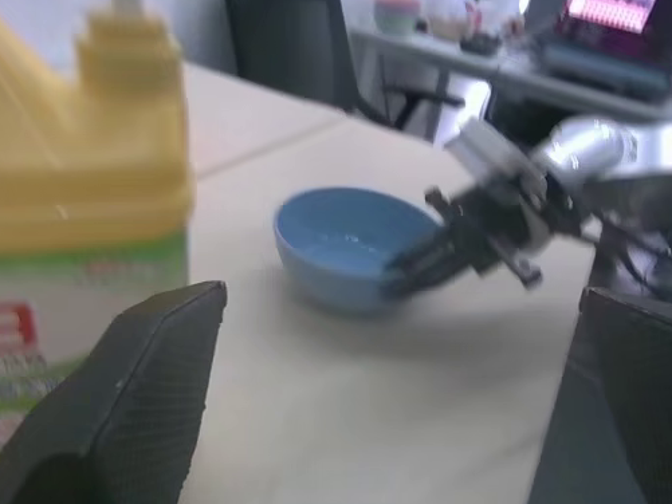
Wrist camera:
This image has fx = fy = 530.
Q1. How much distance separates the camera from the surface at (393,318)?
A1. Depth: 372 mm.

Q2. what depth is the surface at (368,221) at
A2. I'd say 447 mm.

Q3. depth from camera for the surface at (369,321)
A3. It's roughly 365 mm from the lens.

